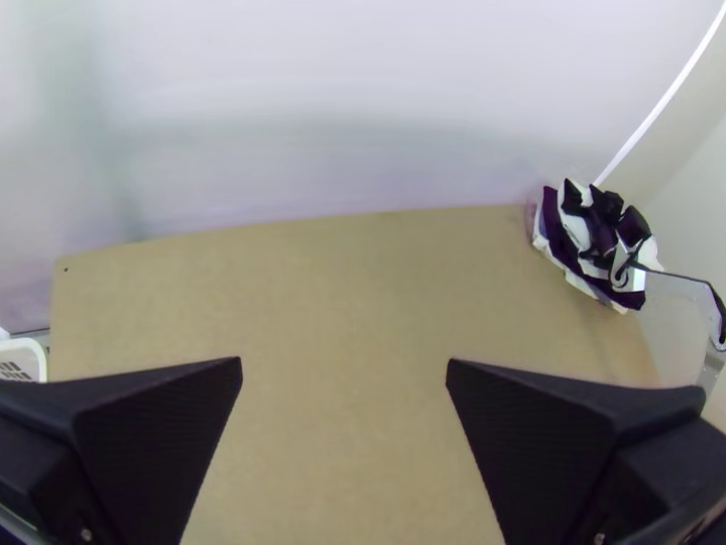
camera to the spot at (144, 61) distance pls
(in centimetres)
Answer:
That's 31.0 cm.
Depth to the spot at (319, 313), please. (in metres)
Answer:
I'd estimate 0.497 m.
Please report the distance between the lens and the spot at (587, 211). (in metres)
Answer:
Roughly 0.602 m.
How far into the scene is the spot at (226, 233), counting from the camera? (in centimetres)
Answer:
It's about 52.6 cm away.
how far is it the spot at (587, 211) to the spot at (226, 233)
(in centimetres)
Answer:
About 68.9 cm, straight-line.
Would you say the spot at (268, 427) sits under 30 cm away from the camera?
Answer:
no
